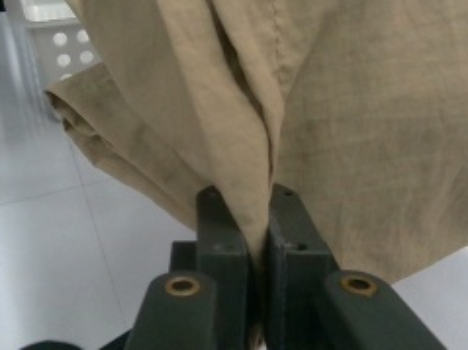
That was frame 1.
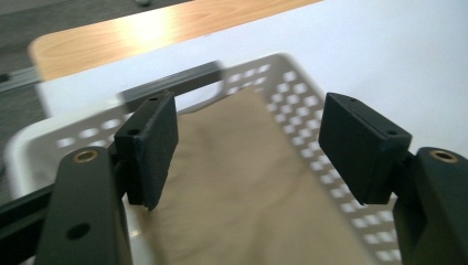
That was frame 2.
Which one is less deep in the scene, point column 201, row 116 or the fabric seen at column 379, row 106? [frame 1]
point column 201, row 116
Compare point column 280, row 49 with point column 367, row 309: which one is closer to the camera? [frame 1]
point column 367, row 309
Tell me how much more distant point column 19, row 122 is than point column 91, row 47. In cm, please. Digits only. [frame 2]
58.2
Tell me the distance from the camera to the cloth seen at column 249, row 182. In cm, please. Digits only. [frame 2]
21.2
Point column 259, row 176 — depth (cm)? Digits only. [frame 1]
9.3
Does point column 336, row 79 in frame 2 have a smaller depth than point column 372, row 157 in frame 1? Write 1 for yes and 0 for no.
0
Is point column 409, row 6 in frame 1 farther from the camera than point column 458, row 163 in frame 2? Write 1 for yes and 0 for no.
1
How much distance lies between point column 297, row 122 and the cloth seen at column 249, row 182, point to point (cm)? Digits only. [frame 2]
7.4
